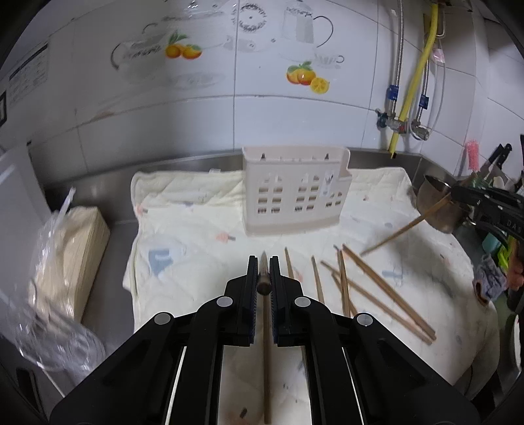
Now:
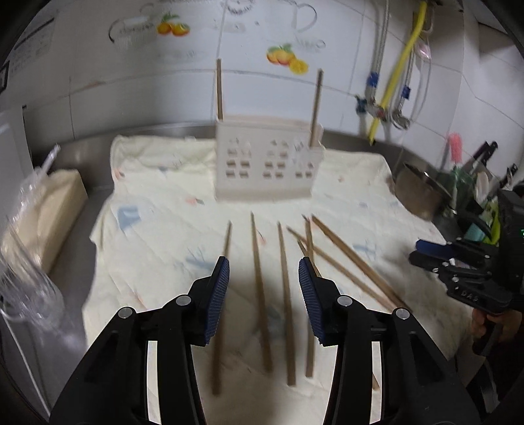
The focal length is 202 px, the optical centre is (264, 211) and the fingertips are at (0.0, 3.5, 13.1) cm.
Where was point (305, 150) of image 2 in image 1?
[335, 181]
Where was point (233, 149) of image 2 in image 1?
[264, 187]
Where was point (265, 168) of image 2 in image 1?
[296, 202]
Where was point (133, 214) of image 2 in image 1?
[164, 257]
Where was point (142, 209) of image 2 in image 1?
[173, 250]
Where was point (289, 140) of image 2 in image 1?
[320, 174]
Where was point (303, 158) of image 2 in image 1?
[333, 188]
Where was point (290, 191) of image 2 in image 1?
[320, 221]
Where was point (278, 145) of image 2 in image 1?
[309, 179]
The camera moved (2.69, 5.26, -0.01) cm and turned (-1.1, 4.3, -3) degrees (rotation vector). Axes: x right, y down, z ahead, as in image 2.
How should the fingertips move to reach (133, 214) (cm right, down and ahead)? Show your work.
Match in image 1: (164, 257)
Lens distortion: too large to triangulate
Depth by eye ≈ 27.3 cm
Right of the camera ≈ -20.8 cm
Down from the camera ≈ 0.6 cm
From the fingertips = (right, down, depth) - fingertips = (-20.8, 0.6, 27.3) - (0.0, 3.5, 13.1) = (-20.8, -2.9, 14.2) cm
Would closing now pinch that exact spot? no
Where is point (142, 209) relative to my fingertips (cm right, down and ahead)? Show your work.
Match in image 1: (173, 250)
Lens distortion: too large to triangulate
Depth by eye ≈ 28.8 cm
Right of the camera ≈ -19.9 cm
Down from the camera ≈ -0.3 cm
From the fingertips = (right, down, depth) - fingertips = (-19.9, -0.3, 28.8) - (0.0, 3.5, 13.1) = (-19.9, -3.8, 15.7) cm
Would closing now pinch that exact spot? no
